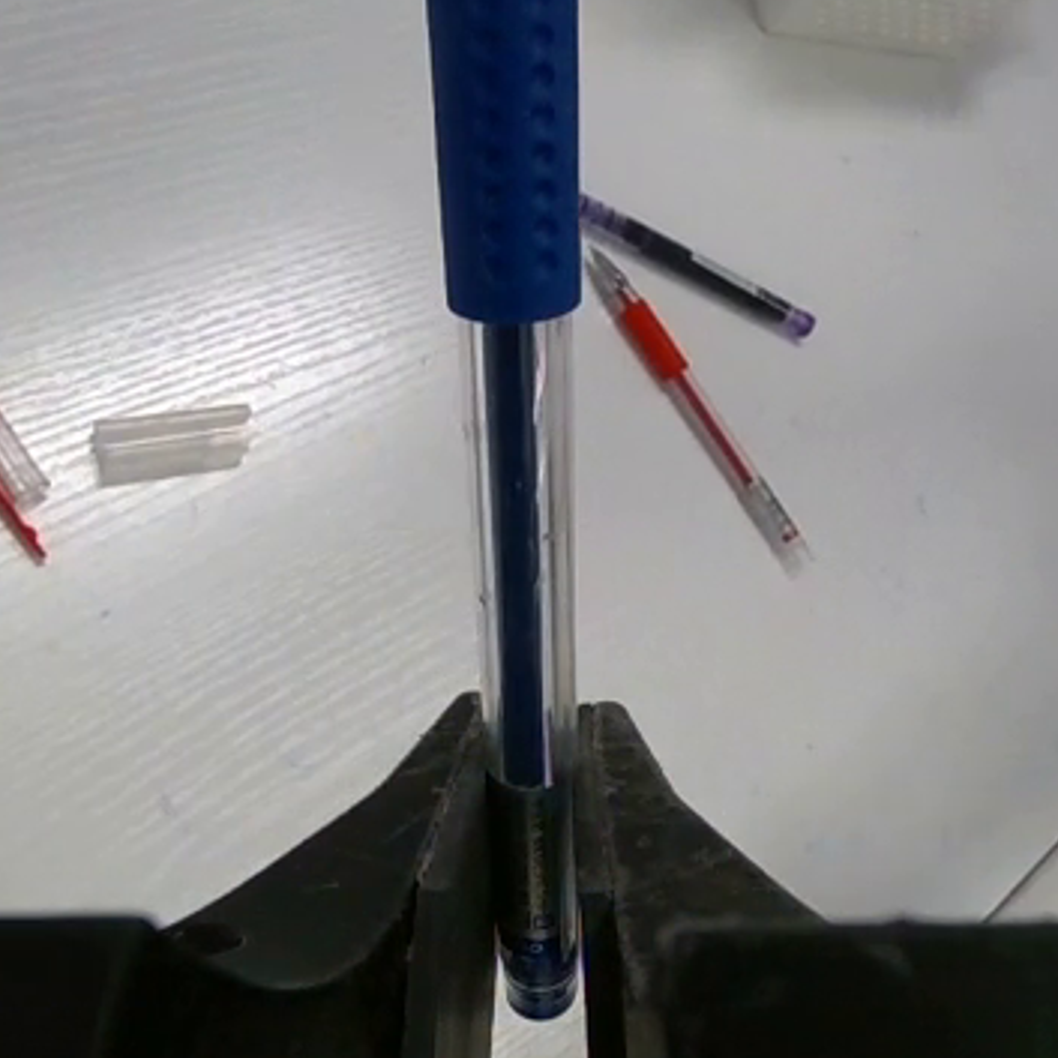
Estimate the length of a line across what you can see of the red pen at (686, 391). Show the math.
Actual size ≈ 13.2 cm
Edges: (591, 253), (802, 560)
Size in pixels = √((802 − 591)² + (560 − 253)²) = 373 px
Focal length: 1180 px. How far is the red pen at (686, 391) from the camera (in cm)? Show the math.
Distance = focal length × actual size / size in pixels = 1180 × 13.2 / 373 = 41.8 cm
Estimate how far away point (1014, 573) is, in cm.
48.2
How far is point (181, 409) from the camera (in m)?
0.33
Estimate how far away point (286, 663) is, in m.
0.33
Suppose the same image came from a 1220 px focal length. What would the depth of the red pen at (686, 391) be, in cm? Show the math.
Distance = focal length × actual size / size in pixels = 1220 × 13.2 / 373 = 43.2 cm
